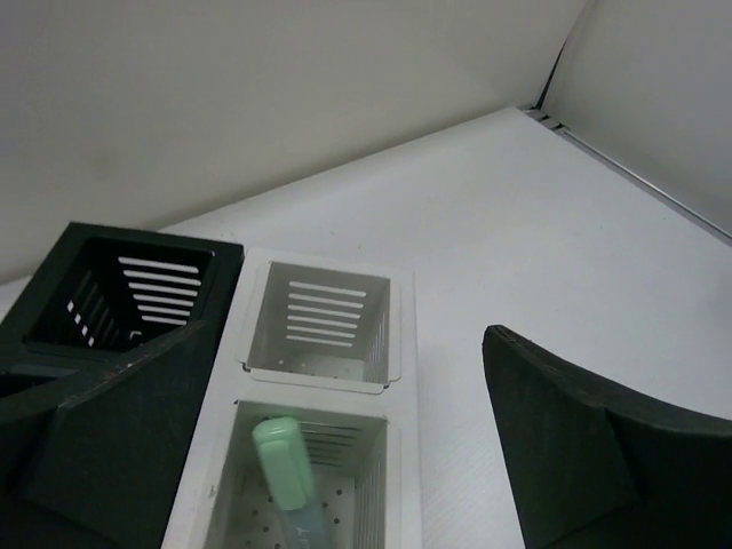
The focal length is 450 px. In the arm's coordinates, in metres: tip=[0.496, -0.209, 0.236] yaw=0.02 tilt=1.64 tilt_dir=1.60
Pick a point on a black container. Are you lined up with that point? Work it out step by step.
Black container: at (114, 257)
Going straight down, the gripper lands at: (307, 516)
Offset right in the image ≈ -0.137 m
Offset up in the image ≈ 0.111 m
Image right, in the arm's axes = (cos(yaw), sin(yaw)) = (cos(0.02), sin(0.02)) = (1.000, 0.020)
Image up, in the arm's axes = (-sin(yaw), cos(yaw)) = (-0.020, 1.000)
Move = offset right × image right + offset up × image up = -0.137 × (1.000, 0.020) + 0.111 × (-0.020, 1.000) = (-0.139, 0.108) m
Target = tip + move = (0.496, -0.209) + (-0.139, 0.108) = (0.357, -0.101) m
Length of the move = √((-0.139)² + 0.108²) = 0.176 m
Lined up (within 0.02 m)? 0.176 ≥ 0.02, so no
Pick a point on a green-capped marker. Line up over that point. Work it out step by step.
Green-capped marker: at (283, 460)
Going straight down, the gripper lands at: (307, 516)
Offset right in the image ≈ -0.018 m
Offset up in the image ≈ -0.005 m (measured parallel to the ground, though from here the point appears above the landing spot)
Image right, in the arm's axes = (cos(yaw), sin(yaw)) = (cos(0.02), sin(0.02)) = (1.000, 0.020)
Image up, in the arm's axes = (-sin(yaw), cos(yaw)) = (-0.020, 1.000)
Move = offset right × image right + offset up × image up = -0.018 × (1.000, 0.020) + (-0.005) × (-0.020, 1.000) = (-0.018, -0.005) m
Target = tip + move = (0.496, -0.209) + (-0.018, -0.005) = (0.478, -0.214) m
Length of the move = √((-0.018)² + (-0.005)²) = 0.019 m
Already lined up (within 0.02 m)? 0.019 < 0.02, so yes
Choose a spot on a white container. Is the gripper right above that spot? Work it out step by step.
White container: at (403, 343)
Going straight down, the gripper lands at: (307, 516)
Offset right in the image ≈ 0.041 m
Offset up in the image ≈ 0.056 m
Image right, in the arm's axes = (cos(yaw), sin(yaw)) = (cos(0.02), sin(0.02)) = (1.000, 0.020)
Image up, in the arm's axes = (-sin(yaw), cos(yaw)) = (-0.020, 1.000)
Move = offset right × image right + offset up × image up = 0.041 × (1.000, 0.020) + 0.056 × (-0.020, 1.000) = (0.040, 0.057) m
Target = tip + move = (0.496, -0.209) + (0.040, 0.057) = (0.536, -0.152) m
Length of the move = √(0.040² + 0.057²) = 0.070 m
Lined up (within 0.02 m)? 0.070 ≥ 0.02, so no
